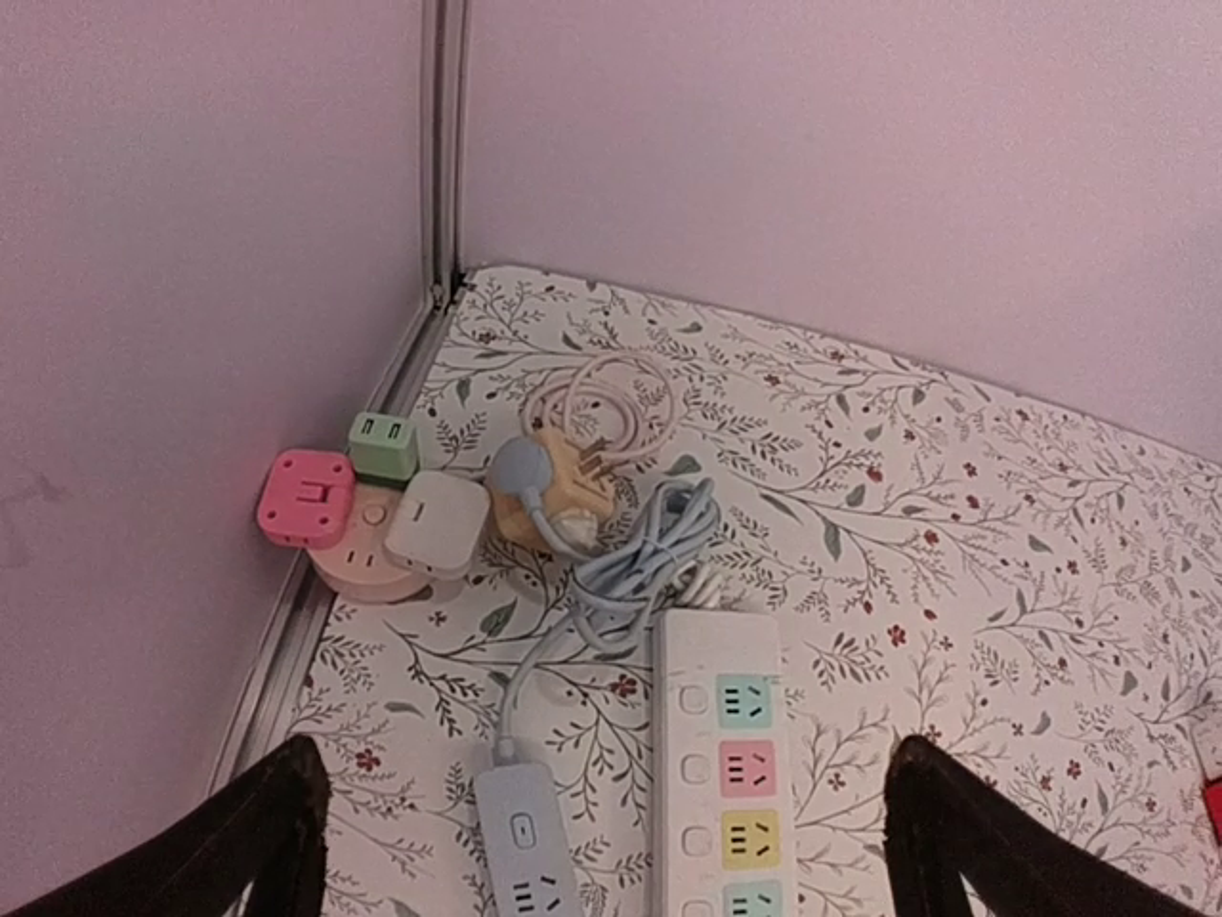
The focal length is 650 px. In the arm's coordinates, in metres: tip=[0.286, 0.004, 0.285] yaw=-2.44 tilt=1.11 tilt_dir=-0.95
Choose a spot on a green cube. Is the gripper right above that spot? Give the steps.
Green cube: at (384, 449)
Going straight down, the gripper lands at: (528, 856)
Gap right in the picture ~ -0.104 m
Gap up in the picture ~ 0.225 m
Picture right, in the arm's axes = (cos(yaw), sin(yaw)) = (cos(-2.44), sin(-2.44)) = (-0.764, -0.645)
Picture up, in the arm's axes = (-sin(yaw), cos(yaw)) = (0.645, -0.764)
Move = gap right * picture right + gap up * picture up = -0.104 * (-0.764, -0.645) + 0.225 * (0.645, -0.764) = (0.225, -0.105) m
Target = tip + move = (0.286, 0.004) + (0.225, -0.105) = (0.511, -0.101) m
Distance to move = sqrt(0.225**2 + (-0.105)**2) = 0.248 m
Lined up (within 0.02 m)? 0.248 >= 0.02, so no
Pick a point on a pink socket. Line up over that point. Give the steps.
Pink socket: at (308, 491)
Going straight down, the gripper lands at: (528, 856)
Gap right in the picture ~ -0.154 m
Gap up in the picture ~ 0.202 m
Picture right, in the arm's axes = (cos(yaw), sin(yaw)) = (cos(-2.44), sin(-2.44)) = (-0.764, -0.645)
Picture up, in the arm's axes = (-sin(yaw), cos(yaw)) = (0.645, -0.764)
Move = gap right * picture right + gap up * picture up = -0.154 * (-0.764, -0.645) + 0.202 * (0.645, -0.764) = (0.248, -0.055) m
Target = tip + move = (0.286, 0.004) + (0.248, -0.055) = (0.534, -0.051) m
Distance to move = sqrt(0.248**2 + (-0.055)**2) = 0.254 m
Lined up already (within 0.02 m)? 0.254 >= 0.02, so no
